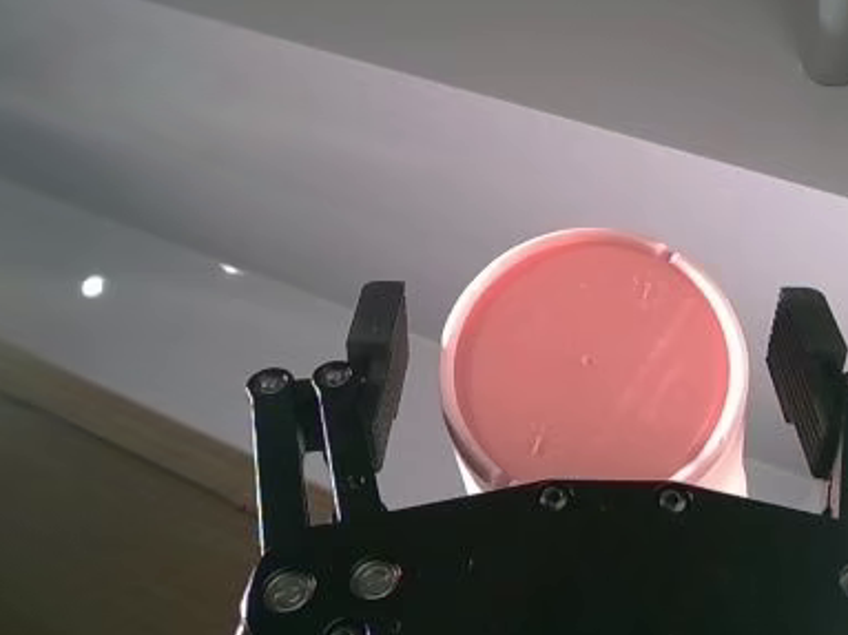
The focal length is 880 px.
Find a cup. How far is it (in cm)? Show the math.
Pixel: (587, 372)
Edges: (441, 358), (749, 361)
Size in the image = √((749 − 441)² + (361 − 358)²) = 308 px
Actual size ≈ 5.3 cm
Depth = focal length × actual size ÷ size in the image = 880 × 5.3 ÷ 308 = 15.1 cm
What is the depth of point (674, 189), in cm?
75.8
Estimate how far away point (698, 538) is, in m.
0.110
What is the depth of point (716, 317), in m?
0.153
